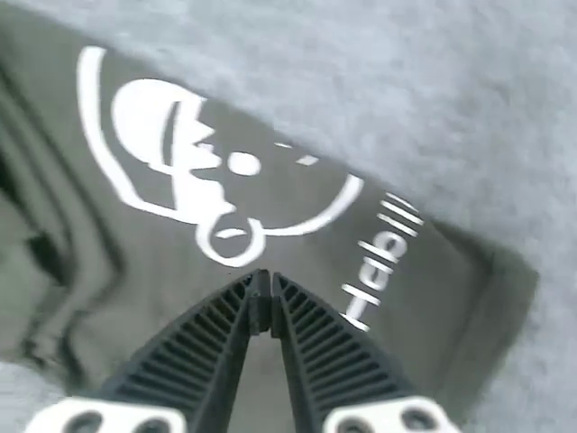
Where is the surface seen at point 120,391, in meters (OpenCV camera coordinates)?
(-0.035, 0.034, 0.081)

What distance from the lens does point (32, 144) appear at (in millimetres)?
187

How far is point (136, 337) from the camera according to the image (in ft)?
0.634

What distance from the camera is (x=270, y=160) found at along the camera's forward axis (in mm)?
199

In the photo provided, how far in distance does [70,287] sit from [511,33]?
0.253 m

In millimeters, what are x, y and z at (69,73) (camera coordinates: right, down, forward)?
(-105, -66, 188)

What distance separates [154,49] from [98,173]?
0.210 ft

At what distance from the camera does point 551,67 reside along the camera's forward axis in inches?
8.49

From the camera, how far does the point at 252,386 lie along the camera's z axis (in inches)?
7.93

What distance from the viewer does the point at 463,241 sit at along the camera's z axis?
0.694ft

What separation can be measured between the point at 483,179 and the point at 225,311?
0.160 metres

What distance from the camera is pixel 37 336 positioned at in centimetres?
18.9

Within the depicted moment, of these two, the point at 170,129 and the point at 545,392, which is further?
the point at 545,392

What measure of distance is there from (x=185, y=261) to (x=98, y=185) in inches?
2.09

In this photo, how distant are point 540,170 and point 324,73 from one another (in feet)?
0.411

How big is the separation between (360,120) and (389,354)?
12.0 centimetres

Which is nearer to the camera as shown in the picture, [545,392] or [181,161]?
[181,161]

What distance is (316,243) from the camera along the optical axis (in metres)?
0.203

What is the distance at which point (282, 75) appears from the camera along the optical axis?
199mm

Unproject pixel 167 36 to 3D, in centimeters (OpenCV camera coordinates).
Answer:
(-6.1, -8.5, 19.2)
